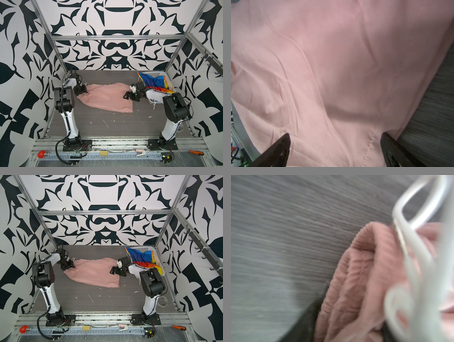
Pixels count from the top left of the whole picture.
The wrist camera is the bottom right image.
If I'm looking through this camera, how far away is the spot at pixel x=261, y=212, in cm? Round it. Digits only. 6
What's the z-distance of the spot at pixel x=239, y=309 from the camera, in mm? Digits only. 85
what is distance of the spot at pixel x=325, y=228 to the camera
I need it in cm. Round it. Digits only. 7
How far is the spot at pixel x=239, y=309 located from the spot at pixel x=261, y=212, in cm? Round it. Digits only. 8
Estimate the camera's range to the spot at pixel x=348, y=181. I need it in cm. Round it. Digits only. 6
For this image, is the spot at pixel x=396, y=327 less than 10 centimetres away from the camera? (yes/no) yes
